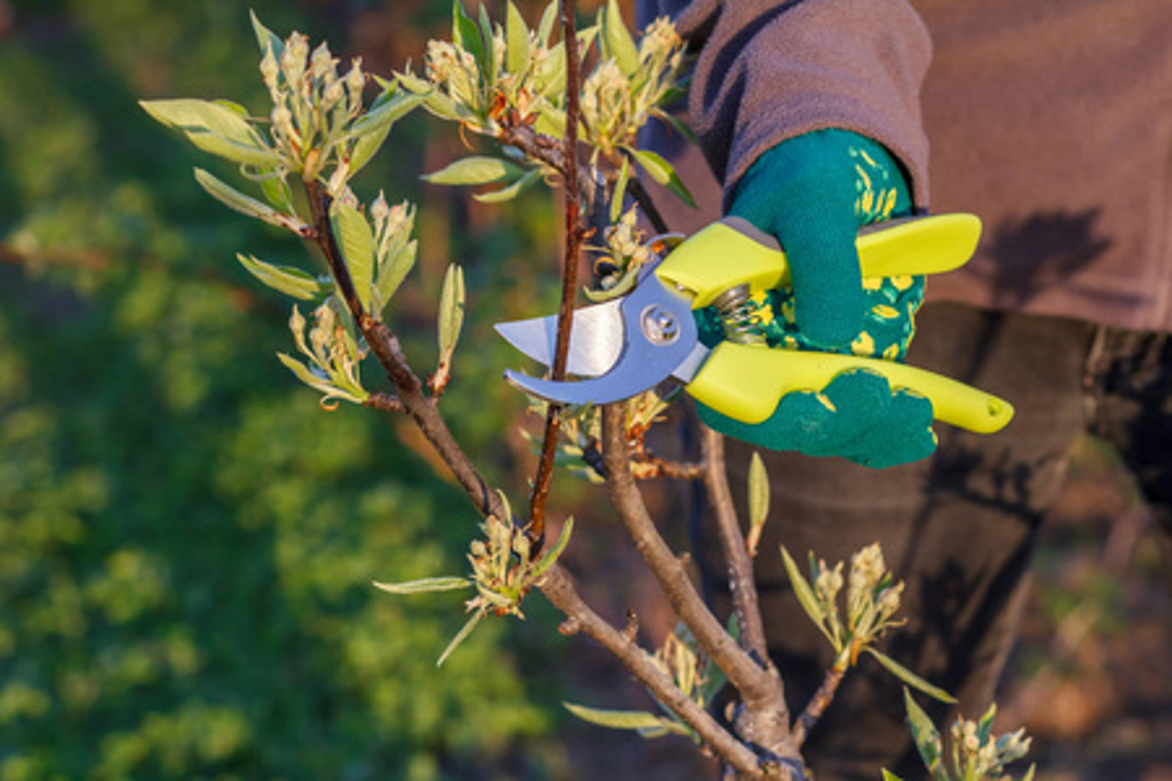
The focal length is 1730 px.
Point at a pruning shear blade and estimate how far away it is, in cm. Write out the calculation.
Location: (613, 344)
Edges: (506, 376), (694, 321)
Apparent span = √((694 - 506)² + (376 - 321)²) = 196 px
Actual span ≈ 7.6 cm
Distance = focal length × actual span / apparent span = 1730 × 7.6 / 196 = 67.1 cm
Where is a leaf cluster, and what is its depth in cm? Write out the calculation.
Location: (860, 610)
Edges: (782, 548), (944, 701)
Apparent span = √((944 - 782)² + (701 - 548)²) = 223 px
Actual span ≈ 9.3 cm
Distance = focal length × actual span / apparent span = 1730 × 9.3 / 223 = 72.1 cm
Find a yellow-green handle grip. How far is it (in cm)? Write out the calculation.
Location: (769, 264)
Edges: (657, 272), (980, 235)
Apparent span = √((980 - 657)² + (272 - 235)²) = 325 px
Actual span ≈ 12.8 cm
Distance = focal length × actual span / apparent span = 1730 × 12.8 / 325 = 68.1 cm
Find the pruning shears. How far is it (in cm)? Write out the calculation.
Location: (740, 365)
Edges: (501, 334), (970, 256)
Apparent span = √((970 - 501)² + (334 - 256)²) = 475 px
Actual span ≈ 18.7 cm
Distance = focal length × actual span / apparent span = 1730 × 18.7 / 475 = 68.1 cm
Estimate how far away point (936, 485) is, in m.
0.912
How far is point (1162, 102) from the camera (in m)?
0.838
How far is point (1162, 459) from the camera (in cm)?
91.6
